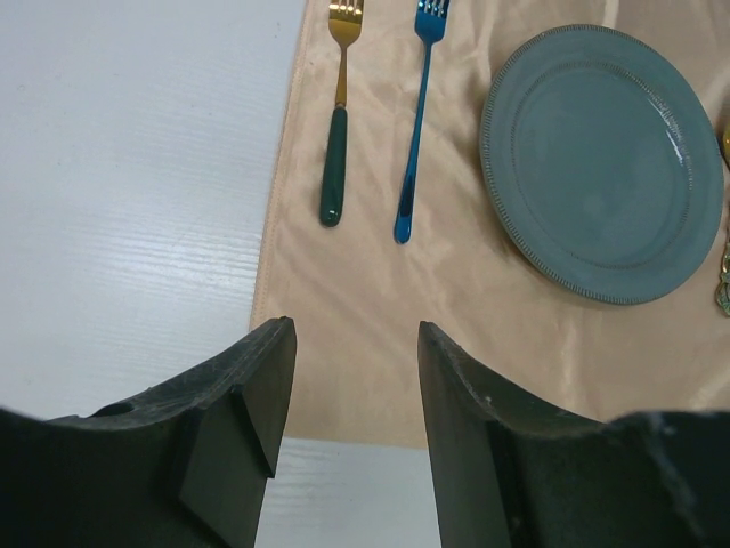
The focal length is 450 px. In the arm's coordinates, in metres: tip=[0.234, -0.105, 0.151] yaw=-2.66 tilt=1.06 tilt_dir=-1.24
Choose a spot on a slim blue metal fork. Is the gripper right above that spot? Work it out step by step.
Slim blue metal fork: at (427, 27)
Spot straight below the gripper: (307, 335)
Gap right in the picture ≈ 0.080 m
Gap up in the picture ≈ 0.228 m
Picture right, in the arm's axes = (cos(yaw), sin(yaw)) = (cos(-2.66), sin(-2.66)) = (-0.886, -0.463)
Picture up, in the arm's axes = (-sin(yaw), cos(yaw)) = (0.463, -0.886)
Move = gap right × picture right + gap up × picture up = 0.080 × (-0.886, -0.463) + 0.228 × (0.463, -0.886) = (0.035, -0.239) m
New position = tip + move = (0.234, -0.105) + (0.035, -0.239) = (0.269, -0.344) m
Distance to move = √(0.035² + (-0.239)²) = 0.242 m
Lined up (within 0.02 m)? 0.242 ≥ 0.02, so no
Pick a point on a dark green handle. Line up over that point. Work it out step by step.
Dark green handle: at (333, 182)
Spot straight below the gripper: (307, 335)
Gap right in the picture ≈ 0.013 m
Gap up in the picture ≈ 0.100 m
Picture right, in the arm's axes = (cos(yaw), sin(yaw)) = (cos(-2.66), sin(-2.66)) = (-0.886, -0.463)
Picture up, in the arm's axes = (-sin(yaw), cos(yaw)) = (0.463, -0.886)
Move = gap right × picture right + gap up × picture up = 0.013 × (-0.886, -0.463) + 0.100 × (0.463, -0.886) = (0.035, -0.095) m
New position = tip + move = (0.234, -0.105) + (0.035, -0.095) = (0.269, -0.200) m
Distance to move = √(0.035² + (-0.095)²) = 0.101 m
Already lined up (within 0.02 m)? 0.101 ≥ 0.02, so no
